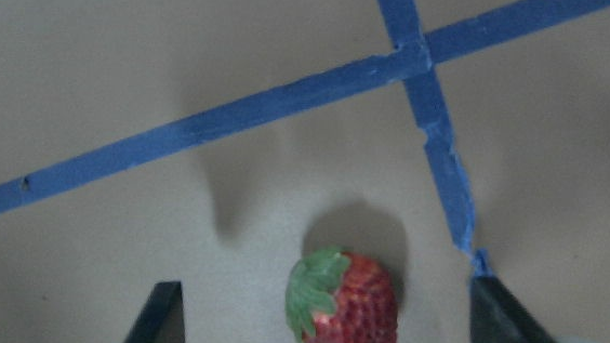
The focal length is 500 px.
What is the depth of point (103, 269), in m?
0.176
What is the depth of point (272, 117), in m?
0.158
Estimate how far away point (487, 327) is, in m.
0.134
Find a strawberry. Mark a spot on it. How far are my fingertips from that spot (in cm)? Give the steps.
Where the fingertips would meet: at (323, 294), depth ~ 16.0 cm
Strawberry: at (341, 295), depth ~ 14.1 cm
Ahead = object depth - fingertip depth = 14.1 - 16.0 = -1.9 cm
Right of the fingertips ~ 0.3 cm
Down from the fingertips ~ -0.7 cm
Total distance = sqrt(ahead**2 + right**2 + down**2) = sqrt((-1.9)**2 + 0.3**2 + (-0.7)**2) = 2.0 cm
